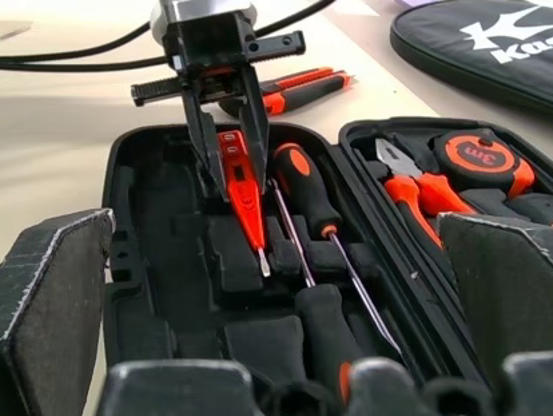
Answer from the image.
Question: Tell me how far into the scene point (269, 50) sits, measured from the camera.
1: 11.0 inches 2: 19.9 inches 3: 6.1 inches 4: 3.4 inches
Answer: 1

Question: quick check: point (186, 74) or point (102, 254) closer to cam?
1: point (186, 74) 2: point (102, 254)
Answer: 2

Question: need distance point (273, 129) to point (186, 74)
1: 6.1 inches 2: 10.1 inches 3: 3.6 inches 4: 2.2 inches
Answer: 3

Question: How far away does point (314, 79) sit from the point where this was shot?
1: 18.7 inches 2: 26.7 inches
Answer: 1

